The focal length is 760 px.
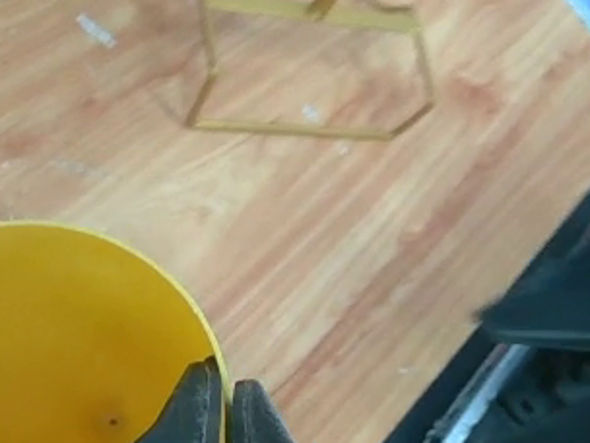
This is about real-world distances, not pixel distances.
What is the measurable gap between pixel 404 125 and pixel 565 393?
20.8 cm

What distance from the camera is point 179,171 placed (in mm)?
444

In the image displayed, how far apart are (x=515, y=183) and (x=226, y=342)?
10.50 inches

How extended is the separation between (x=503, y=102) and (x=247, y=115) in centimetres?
22.0

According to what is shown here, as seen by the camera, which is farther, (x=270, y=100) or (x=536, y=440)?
(x=270, y=100)

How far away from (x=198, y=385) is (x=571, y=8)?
2.076ft

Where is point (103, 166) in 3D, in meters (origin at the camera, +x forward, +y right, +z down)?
(0.422, -0.107, -0.031)

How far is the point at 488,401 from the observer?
1.614 feet

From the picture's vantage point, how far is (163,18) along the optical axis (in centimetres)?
47.6

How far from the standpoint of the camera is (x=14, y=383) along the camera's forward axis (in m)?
0.173

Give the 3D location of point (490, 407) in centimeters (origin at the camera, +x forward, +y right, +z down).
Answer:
(49.1, 12.5, 12.0)

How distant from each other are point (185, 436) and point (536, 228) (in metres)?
0.500

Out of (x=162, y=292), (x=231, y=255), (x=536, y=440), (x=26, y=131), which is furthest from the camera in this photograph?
(x=231, y=255)

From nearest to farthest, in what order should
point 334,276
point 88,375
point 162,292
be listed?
point 162,292 → point 88,375 → point 334,276

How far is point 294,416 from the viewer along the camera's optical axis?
0.424 meters

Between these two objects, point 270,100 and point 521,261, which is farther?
point 521,261

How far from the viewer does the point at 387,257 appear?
0.493 m

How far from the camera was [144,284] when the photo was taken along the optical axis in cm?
15.3

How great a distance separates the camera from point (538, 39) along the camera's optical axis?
0.639 m

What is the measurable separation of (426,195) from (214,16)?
183 millimetres

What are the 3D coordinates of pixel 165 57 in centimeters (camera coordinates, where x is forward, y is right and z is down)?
(46.7, -7.9, -9.9)

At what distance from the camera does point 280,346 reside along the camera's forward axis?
435 millimetres

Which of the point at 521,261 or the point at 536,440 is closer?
the point at 536,440
